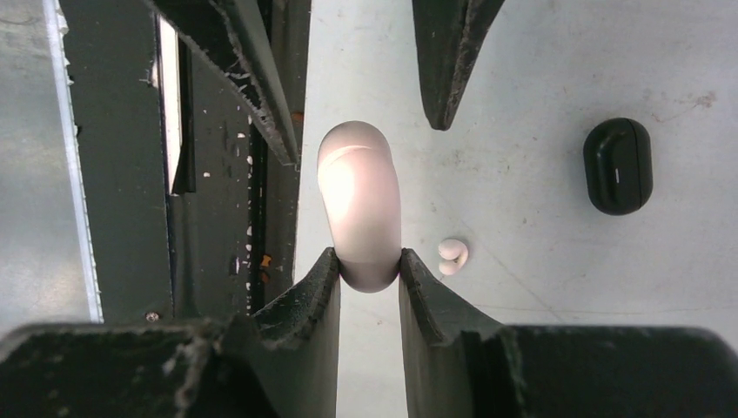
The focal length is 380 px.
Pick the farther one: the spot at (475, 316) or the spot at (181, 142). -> The spot at (181, 142)
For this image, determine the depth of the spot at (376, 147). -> 10.9 cm
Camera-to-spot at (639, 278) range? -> 29.3 cm
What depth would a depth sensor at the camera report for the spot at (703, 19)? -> 23.3 cm
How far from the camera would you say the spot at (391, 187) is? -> 11.0 cm
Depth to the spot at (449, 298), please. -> 9.2 cm
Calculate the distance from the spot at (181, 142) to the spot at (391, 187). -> 20.3 cm
